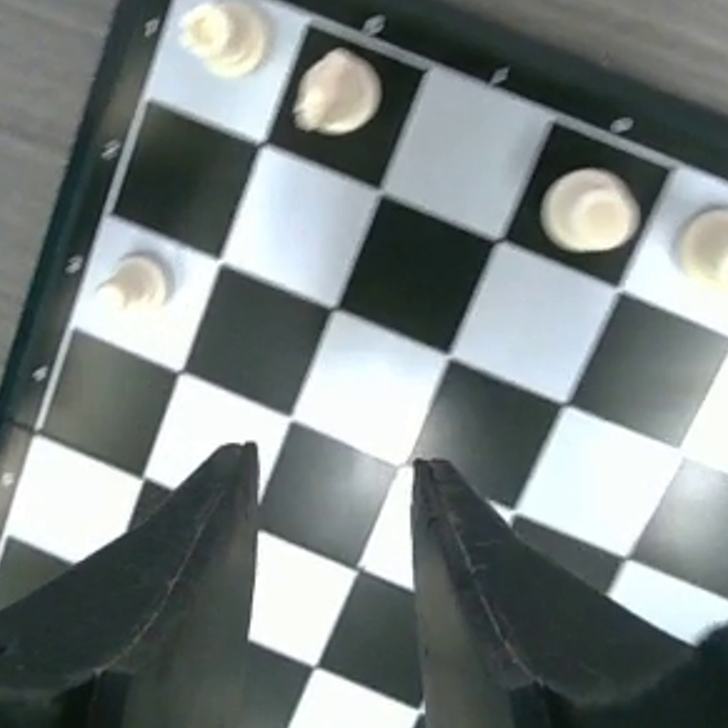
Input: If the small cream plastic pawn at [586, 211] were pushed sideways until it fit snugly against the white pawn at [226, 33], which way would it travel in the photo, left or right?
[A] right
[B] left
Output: B
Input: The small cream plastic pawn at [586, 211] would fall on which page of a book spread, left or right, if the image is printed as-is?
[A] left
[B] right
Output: B
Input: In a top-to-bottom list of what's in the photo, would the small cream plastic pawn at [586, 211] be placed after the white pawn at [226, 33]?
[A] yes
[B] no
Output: A
